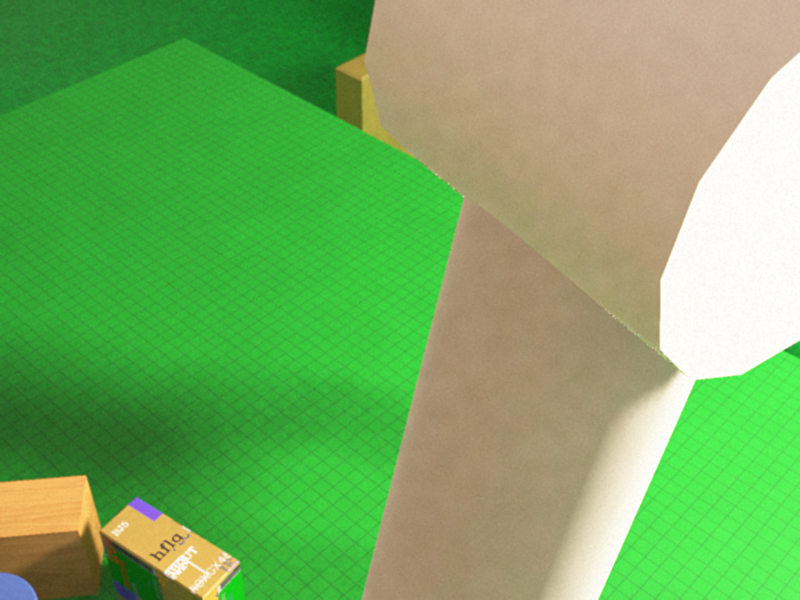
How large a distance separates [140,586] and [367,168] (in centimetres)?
49.8

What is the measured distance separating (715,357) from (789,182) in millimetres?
46

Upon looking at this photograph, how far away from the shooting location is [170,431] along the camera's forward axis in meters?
0.737

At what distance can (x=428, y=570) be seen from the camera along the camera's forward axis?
31.3 cm

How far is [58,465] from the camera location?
0.713 meters

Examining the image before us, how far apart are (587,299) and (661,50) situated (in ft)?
0.220

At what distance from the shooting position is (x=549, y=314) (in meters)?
0.254

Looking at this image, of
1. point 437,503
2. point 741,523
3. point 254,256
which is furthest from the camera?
point 254,256

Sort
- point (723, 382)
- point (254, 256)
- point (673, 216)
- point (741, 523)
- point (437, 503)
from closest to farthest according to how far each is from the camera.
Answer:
point (673, 216) → point (437, 503) → point (741, 523) → point (723, 382) → point (254, 256)

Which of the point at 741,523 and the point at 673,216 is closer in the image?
the point at 673,216

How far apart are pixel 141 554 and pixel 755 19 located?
47.7 centimetres

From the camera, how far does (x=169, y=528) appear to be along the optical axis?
0.591m

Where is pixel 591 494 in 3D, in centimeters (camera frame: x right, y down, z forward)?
(5.2, 5.3, 28.4)

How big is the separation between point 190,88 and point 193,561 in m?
0.647

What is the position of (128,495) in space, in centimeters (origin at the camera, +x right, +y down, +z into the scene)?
(-18.0, 13.0, 69.4)

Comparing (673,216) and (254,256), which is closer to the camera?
(673,216)

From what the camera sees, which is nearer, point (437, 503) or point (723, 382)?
point (437, 503)

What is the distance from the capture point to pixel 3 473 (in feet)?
2.320

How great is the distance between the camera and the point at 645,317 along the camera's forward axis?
0.217 meters

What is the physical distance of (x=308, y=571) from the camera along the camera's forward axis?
65.1cm

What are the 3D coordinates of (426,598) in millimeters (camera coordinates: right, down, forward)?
(8, 91, 318)

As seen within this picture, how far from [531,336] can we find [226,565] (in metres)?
0.365

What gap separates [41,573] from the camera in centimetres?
61.7
